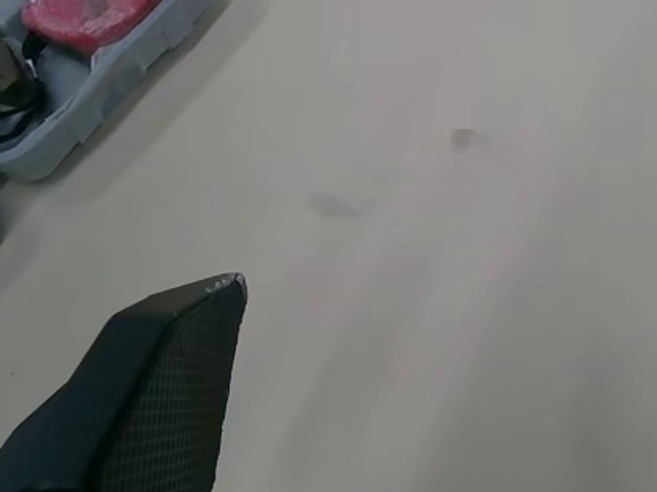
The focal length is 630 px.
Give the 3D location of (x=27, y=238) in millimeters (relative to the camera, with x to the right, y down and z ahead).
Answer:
(-105, -3, 233)

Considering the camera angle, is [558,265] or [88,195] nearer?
[558,265]

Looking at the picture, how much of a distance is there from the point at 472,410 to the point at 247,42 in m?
0.167

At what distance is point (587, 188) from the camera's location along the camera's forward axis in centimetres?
19.1

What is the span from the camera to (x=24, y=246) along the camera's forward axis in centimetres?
23.1

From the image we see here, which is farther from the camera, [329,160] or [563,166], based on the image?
[329,160]

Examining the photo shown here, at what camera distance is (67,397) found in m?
0.065

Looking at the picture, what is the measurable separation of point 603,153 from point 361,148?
3.19 inches

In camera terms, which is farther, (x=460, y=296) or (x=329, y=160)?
(x=329, y=160)

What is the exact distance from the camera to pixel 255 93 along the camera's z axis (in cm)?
24.0

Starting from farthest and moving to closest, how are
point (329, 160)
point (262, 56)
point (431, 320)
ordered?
point (262, 56)
point (329, 160)
point (431, 320)

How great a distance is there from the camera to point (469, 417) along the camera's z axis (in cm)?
16.9

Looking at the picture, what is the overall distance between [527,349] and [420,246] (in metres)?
0.047

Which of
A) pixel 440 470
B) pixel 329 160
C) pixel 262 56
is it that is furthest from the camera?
pixel 262 56

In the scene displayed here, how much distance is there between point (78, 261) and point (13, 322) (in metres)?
0.028

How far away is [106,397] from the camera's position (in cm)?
6.5

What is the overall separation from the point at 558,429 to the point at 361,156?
109mm

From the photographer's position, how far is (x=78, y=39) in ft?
0.804

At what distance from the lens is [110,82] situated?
242 millimetres

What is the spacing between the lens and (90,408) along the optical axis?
6.4 centimetres

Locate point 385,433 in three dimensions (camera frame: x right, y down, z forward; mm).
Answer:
(16, 52, 174)

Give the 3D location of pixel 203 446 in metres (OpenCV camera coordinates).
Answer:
(-0.016, 0.026, 0.083)

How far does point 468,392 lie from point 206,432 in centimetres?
10.5
